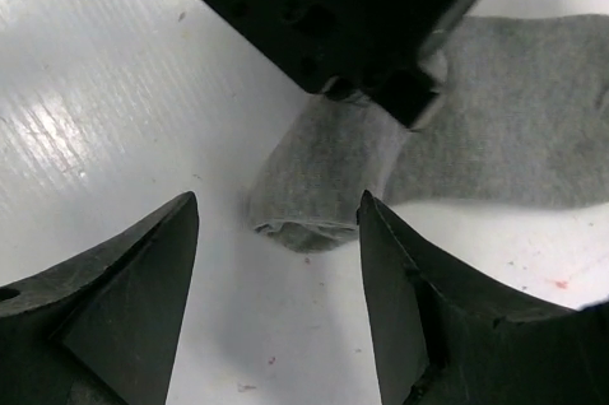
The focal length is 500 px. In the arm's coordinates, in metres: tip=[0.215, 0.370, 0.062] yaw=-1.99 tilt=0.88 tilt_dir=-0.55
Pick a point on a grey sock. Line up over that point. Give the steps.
Grey sock: pixel (554, 117)
Going straight down, the gripper lands at: (264, 194)
Error right in the picture ≈ 0.126 m
Error up in the picture ≈ 0.031 m
Picture right, in the arm's axes = (cos(yaw), sin(yaw)) = (cos(-1.99), sin(-1.99)) = (-0.407, -0.913)
Picture up, in the arm's axes = (-sin(yaw), cos(yaw)) = (0.913, -0.407)
Move = error right × picture right + error up × picture up = 0.126 × (-0.407, -0.913) + 0.031 × (0.913, -0.407) = (-0.023, -0.128) m
Target = tip + move = (0.215, 0.370) + (-0.023, -0.128) = (0.192, 0.242) m
Length of the move = √((-0.023)² + (-0.128)²) = 0.130 m
Lined up before moving (within 0.02 m)? 0.130 ≥ 0.02, so no
